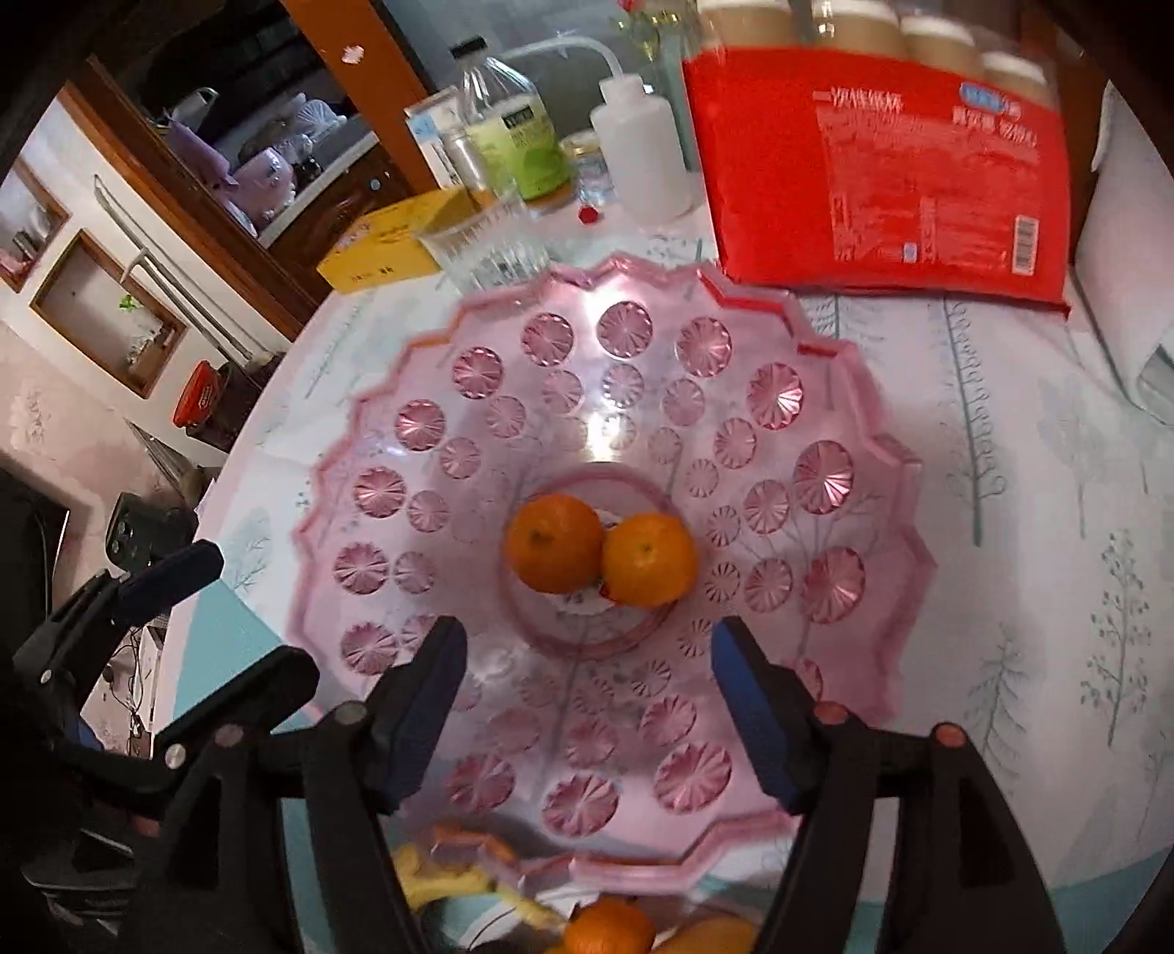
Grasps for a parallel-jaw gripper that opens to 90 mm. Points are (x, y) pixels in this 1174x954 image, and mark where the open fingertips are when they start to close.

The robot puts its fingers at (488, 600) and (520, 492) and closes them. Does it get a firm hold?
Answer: No

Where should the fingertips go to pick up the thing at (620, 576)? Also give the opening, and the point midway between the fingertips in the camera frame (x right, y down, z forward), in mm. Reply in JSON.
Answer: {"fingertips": [[588, 625], [624, 504]], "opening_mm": 60, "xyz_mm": [8, 27, 206]}

